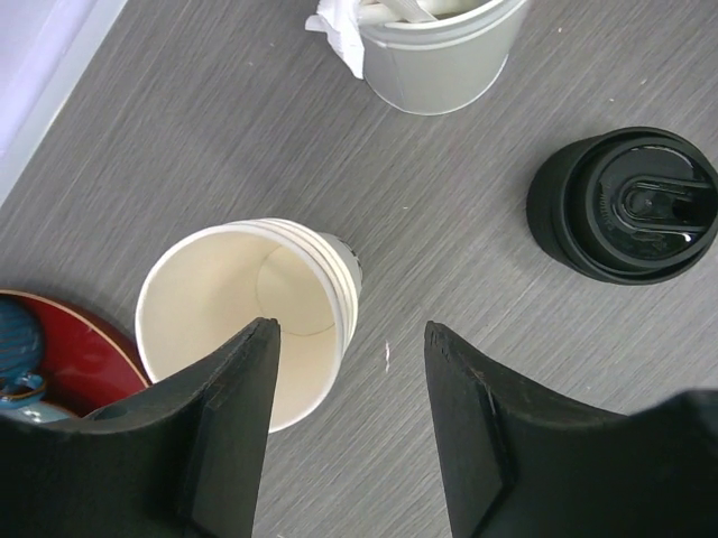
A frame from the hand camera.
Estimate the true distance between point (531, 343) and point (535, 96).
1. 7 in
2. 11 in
1.
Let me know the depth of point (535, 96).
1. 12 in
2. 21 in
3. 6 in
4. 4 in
1.
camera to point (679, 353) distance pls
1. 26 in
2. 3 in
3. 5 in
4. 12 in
4.
